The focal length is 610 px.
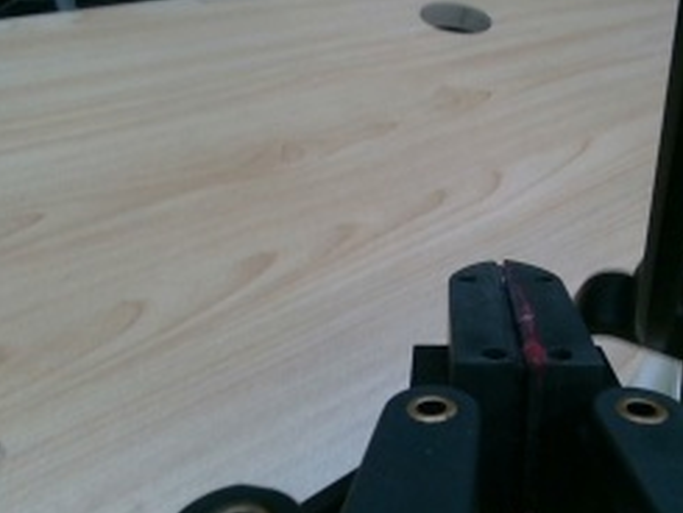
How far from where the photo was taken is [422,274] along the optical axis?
238mm

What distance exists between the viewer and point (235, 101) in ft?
1.057

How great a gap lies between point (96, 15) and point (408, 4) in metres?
0.193

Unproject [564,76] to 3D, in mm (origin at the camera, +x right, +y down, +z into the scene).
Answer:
(137, -111, 359)

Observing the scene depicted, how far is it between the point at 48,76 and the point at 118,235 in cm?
12.9

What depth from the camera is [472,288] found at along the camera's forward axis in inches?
3.84

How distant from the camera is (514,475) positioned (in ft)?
0.254

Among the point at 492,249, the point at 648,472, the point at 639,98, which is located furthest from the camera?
the point at 639,98

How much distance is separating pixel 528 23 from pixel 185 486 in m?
0.370

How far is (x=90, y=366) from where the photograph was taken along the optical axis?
0.678 ft

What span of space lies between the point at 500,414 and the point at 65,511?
143 millimetres

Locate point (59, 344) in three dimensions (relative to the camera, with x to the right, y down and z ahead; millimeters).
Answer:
(-90, 29, 213)

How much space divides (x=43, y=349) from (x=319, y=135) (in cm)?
15.4

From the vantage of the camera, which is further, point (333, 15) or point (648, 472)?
point (333, 15)

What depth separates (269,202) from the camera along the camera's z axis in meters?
0.267

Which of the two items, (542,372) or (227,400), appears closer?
(542,372)

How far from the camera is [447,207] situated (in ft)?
0.874

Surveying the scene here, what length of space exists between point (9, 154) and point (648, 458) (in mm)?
291

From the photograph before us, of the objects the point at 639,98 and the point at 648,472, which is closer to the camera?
the point at 648,472

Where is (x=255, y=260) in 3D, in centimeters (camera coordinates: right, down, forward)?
(-3.2, 0.2, 24.1)

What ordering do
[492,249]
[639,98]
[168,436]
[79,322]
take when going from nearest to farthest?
1. [168,436]
2. [79,322]
3. [492,249]
4. [639,98]

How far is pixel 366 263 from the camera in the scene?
24.1cm

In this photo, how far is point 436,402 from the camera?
70mm
